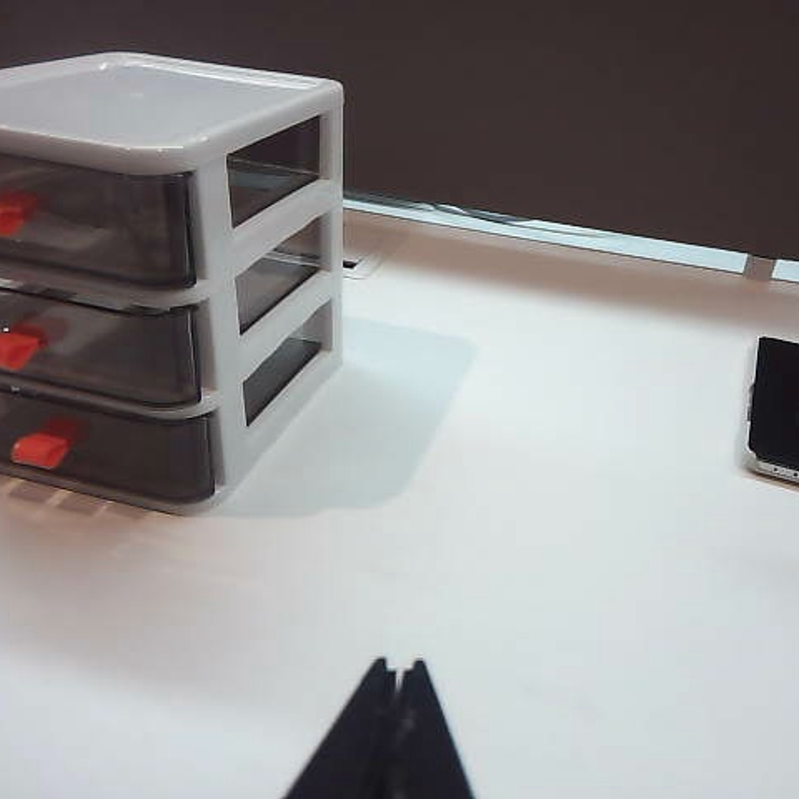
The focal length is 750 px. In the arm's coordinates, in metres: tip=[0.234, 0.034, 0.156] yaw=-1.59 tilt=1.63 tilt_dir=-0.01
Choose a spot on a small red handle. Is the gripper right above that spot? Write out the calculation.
Small red handle: pixel (7, 350)
Where the gripper would land: below the image
Offset right in the image ≈ -0.163 m
Offset up in the image ≈ 0.186 m
Image right, in the arm's axes = (cos(yaw), sin(yaw)) = (cos(-1.59), sin(-1.59)) = (-0.019, -1.000)
Image up, in the arm's axes = (-sin(yaw), cos(yaw)) = (1.000, -0.019)
Move = offset right × image right + offset up × image up = -0.163 × (-0.019, -1.000) + 0.186 × (1.000, -0.019) = (0.189, 0.159) m
New position = tip + move = (0.234, 0.034) + (0.189, 0.159) = (0.423, 0.193) m
Distance to move = √(0.189² + 0.159²) = 0.247 m
Lined up (within 0.02 m)? 0.247 ≥ 0.02, so no
